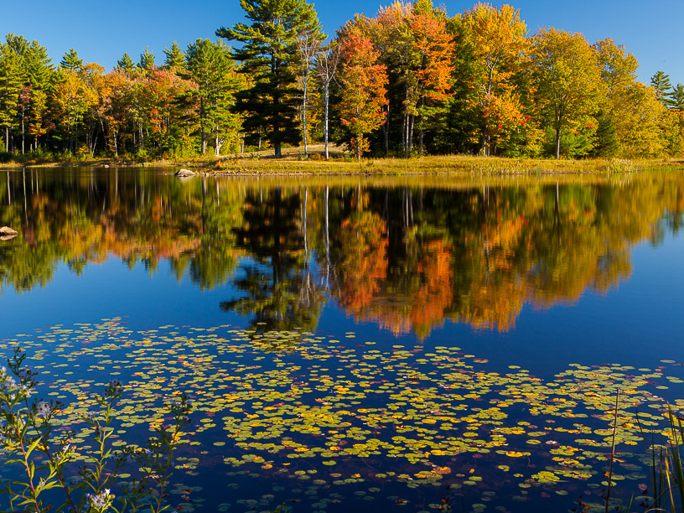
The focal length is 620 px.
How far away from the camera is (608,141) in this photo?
7469cm

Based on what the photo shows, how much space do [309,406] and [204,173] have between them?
56.9 meters

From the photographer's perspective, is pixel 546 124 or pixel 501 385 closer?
pixel 501 385

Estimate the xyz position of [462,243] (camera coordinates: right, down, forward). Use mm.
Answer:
(3667, -401, 19288)

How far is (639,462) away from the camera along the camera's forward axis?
5901mm

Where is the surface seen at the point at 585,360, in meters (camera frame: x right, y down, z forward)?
(3.39, 1.44, 8.93)

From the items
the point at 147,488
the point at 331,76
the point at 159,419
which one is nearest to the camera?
the point at 147,488

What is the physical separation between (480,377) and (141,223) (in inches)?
763

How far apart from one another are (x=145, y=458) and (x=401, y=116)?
65.6 metres

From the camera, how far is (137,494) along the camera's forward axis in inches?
152

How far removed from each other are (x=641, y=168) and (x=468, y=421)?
7405 cm

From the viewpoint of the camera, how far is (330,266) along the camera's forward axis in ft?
52.2

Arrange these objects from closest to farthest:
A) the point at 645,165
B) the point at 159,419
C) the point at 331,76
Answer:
1. the point at 159,419
2. the point at 331,76
3. the point at 645,165

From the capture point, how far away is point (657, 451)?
6.06 m

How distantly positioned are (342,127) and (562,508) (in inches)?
2571

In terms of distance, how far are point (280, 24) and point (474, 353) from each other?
192 feet

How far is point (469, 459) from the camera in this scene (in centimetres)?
589

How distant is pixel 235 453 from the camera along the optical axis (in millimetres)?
5981

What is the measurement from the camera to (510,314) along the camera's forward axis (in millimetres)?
11399

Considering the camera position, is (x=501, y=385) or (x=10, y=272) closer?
(x=501, y=385)

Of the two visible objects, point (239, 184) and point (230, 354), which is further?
point (239, 184)

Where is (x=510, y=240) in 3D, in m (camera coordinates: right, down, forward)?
(5.22, -0.49, 19.71)

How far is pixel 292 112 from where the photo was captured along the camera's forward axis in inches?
2486
